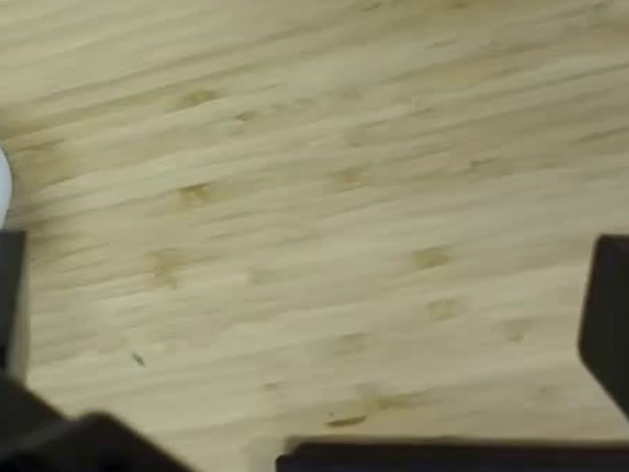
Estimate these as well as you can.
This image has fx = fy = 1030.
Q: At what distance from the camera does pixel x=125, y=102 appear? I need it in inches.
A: About 15.0 inches.
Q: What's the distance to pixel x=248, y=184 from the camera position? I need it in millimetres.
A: About 400 millimetres.
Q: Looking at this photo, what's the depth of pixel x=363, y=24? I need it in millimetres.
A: About 373 millimetres.
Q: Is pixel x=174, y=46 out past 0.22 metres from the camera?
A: Yes.
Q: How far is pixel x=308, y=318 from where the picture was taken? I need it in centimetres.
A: About 43.0 centimetres.
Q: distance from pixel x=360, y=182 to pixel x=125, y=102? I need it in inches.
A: About 3.7 inches.
